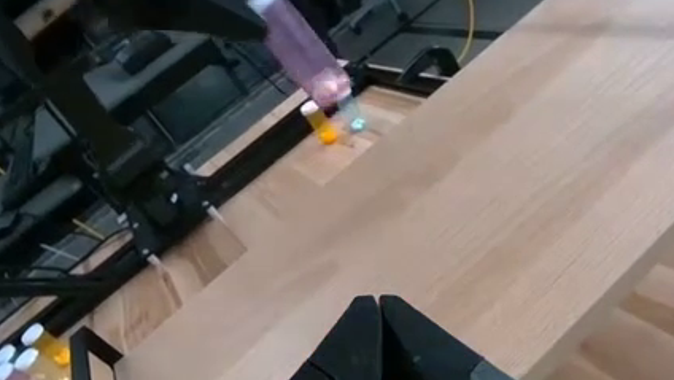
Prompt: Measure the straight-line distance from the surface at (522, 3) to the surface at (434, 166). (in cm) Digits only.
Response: 289.8

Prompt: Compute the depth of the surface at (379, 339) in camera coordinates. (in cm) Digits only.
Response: 8.0

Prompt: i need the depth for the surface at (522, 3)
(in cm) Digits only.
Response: 285.6

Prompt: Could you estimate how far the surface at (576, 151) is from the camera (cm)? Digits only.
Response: 25.4

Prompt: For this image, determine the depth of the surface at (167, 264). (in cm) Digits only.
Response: 70.0

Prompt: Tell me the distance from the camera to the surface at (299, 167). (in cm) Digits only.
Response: 72.3

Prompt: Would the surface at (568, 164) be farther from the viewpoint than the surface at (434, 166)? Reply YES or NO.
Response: NO

